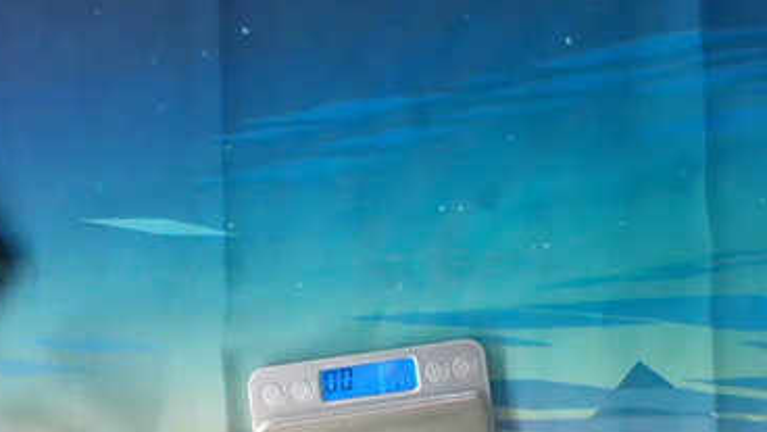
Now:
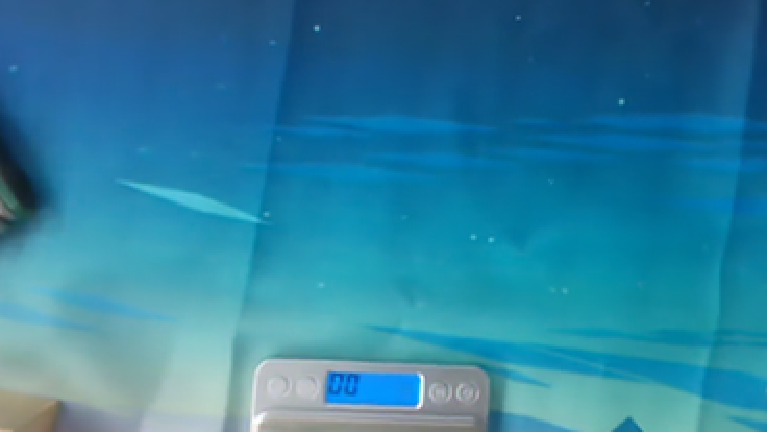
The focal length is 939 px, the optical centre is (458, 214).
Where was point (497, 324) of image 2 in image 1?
[483, 291]
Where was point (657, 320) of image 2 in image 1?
[649, 256]
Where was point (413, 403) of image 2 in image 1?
[411, 387]
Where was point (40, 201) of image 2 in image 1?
[13, 254]
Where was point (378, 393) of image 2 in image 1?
[374, 383]
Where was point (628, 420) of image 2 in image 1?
[639, 365]
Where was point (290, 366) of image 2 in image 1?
[281, 371]
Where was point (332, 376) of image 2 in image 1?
[325, 374]
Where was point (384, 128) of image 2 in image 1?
[331, 116]
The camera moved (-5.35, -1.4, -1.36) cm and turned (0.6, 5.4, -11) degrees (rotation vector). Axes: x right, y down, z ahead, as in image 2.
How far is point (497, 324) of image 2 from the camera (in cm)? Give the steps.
In image 1: (483, 291)
Lens distortion: small
With the camera's turn undone = (483, 291) rotated by (-0.6, -5.4, 11) degrees = (379, 296)
Disparity in x = 379 - 497 = -118 px
Pixels from centre = 379 - 458 = -79 px
Depth = (focal length × move right - pixels from centre × move ahead) / disparity = (939 × (-5.35) - (-79) × (-1.36)) / (-118) = (-5023.65 - 107.44) / (-118) = -5131.09 / (-118) = 43.5 cm
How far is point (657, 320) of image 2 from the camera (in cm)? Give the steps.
In image 1: (649, 256)
Lens distortion: small
With the camera's turn undone = (649, 256) rotated by (-0.6, -5.4, 11) degrees = (547, 292)
Disparity in x = 547 - 657 = -110 px
Pixels from centre = 547 - 458 = 89 px
Depth = (focal length × move right - pixels from centre × move ahead) / disparity = (939 × (-5.35) - 89 × (-1.36)) / (-110) = (-5023.65 - (-121.04)) / (-110) = -4902.61 / (-110) = 44.6 cm
